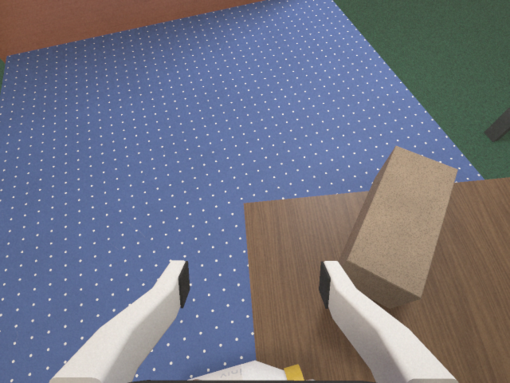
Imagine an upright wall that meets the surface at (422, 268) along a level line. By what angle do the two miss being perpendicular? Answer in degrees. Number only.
0
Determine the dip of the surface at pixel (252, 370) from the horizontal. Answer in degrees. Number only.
53
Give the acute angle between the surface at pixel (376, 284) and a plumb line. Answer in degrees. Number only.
0
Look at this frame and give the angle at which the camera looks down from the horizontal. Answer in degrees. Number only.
61
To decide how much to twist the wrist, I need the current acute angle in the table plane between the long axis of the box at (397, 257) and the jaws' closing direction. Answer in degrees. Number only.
60
